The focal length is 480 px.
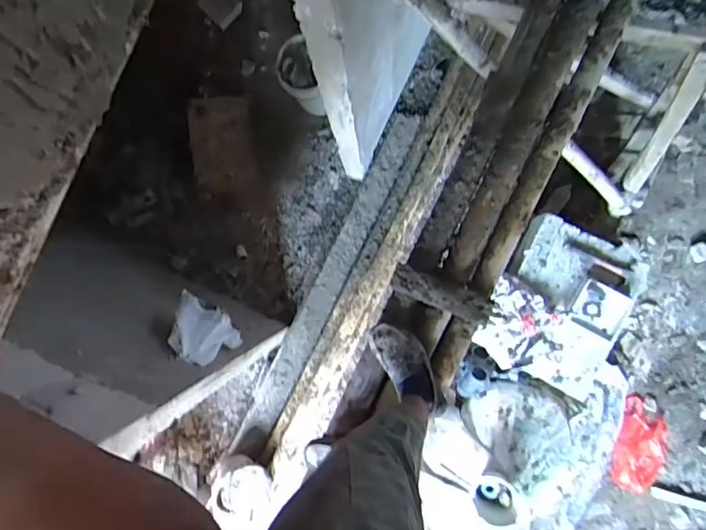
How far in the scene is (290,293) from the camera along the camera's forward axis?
2.73 meters

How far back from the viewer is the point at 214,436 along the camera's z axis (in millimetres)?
2693

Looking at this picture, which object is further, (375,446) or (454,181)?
(454,181)

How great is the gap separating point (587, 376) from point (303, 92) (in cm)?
189.0

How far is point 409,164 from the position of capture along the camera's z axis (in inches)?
104.65

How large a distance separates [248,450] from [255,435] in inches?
3.36

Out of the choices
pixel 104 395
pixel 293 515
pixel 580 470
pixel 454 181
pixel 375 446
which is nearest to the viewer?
pixel 293 515

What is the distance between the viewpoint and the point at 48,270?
2501 millimetres

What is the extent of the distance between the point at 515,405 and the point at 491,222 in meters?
1.61

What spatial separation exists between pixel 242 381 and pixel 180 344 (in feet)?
4.28

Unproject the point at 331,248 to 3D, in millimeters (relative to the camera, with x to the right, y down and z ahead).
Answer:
(-121, -95, 2722)

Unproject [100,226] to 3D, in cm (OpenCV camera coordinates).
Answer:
(-135.8, -21.0, 261.3)

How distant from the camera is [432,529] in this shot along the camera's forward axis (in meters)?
2.54

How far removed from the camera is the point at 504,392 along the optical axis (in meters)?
2.54

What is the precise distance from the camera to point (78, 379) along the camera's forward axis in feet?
3.57

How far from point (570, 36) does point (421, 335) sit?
0.82 metres

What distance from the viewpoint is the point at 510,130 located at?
1185 mm

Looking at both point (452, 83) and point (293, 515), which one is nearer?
point (293, 515)

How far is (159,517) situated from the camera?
31.1cm

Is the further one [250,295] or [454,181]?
[250,295]

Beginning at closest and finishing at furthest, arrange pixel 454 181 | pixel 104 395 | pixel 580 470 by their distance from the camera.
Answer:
pixel 104 395 → pixel 454 181 → pixel 580 470

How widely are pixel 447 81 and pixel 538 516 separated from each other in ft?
7.75

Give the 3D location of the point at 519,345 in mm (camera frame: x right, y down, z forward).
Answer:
(657, 316, 1911)
